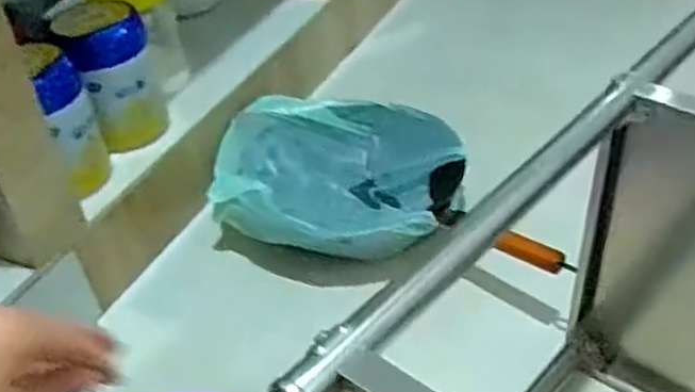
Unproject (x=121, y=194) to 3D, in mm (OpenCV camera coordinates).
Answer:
(-326, -2, 1096)

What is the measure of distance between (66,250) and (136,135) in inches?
11.20

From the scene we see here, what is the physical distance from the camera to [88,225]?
1041 mm

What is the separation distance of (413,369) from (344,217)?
30.6cm

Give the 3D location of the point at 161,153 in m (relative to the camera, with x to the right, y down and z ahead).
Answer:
(-0.287, -0.064, 1.171)

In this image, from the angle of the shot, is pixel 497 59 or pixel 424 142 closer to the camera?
pixel 424 142

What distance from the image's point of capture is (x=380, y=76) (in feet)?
5.75

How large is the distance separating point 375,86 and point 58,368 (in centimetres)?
145.2

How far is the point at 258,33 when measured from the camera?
56.78 inches

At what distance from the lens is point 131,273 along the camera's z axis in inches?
45.90

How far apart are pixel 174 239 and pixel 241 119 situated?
226mm

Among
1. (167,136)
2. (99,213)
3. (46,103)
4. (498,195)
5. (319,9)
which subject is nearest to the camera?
(498,195)

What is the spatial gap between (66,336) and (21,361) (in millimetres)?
29

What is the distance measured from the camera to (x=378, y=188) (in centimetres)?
126.9

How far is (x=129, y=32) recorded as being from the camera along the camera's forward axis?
1.08 meters

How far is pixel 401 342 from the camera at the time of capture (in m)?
1.00

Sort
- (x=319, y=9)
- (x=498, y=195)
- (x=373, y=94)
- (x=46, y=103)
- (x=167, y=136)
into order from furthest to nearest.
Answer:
(x=373, y=94), (x=319, y=9), (x=167, y=136), (x=46, y=103), (x=498, y=195)

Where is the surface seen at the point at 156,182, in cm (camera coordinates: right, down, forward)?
(-29.4, -2.0, 117.1)

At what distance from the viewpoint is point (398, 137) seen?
1308 mm

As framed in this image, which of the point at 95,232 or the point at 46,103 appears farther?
the point at 95,232

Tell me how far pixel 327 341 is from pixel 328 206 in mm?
757

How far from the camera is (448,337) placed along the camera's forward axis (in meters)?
1.00

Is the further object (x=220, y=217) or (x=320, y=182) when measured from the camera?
(x=320, y=182)
